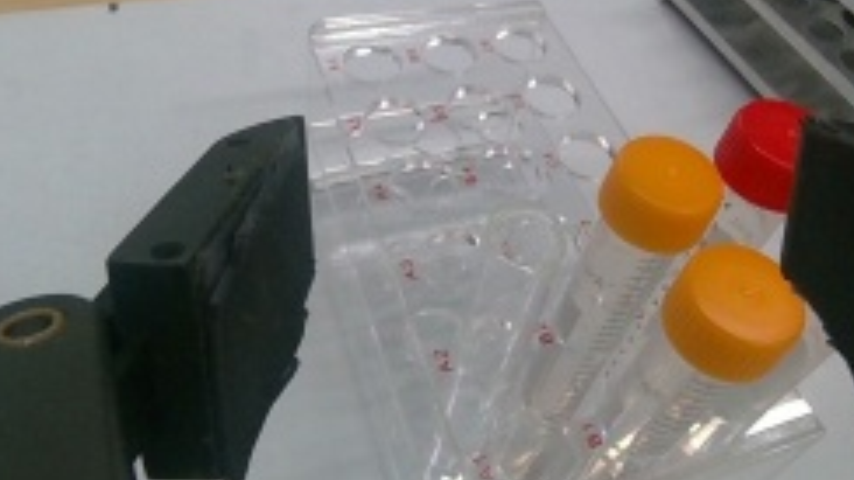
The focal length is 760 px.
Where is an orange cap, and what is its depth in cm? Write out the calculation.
Pixel: (733, 306)
Edges: (687, 269), (776, 358)
Size in pixels = sqrt((776 - 687)^2 + (358 - 269)^2) = 126 px
Physical size: about 1.9 cm
Distance from the camera = focal length * physical size / size in pixels = 760 * 1.9 / 126 = 11.5 cm
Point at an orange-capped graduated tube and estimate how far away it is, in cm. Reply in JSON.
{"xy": [712, 373], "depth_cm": 12.3}
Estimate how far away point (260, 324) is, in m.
0.08
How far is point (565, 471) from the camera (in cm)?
14.9
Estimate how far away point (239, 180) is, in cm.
8.4
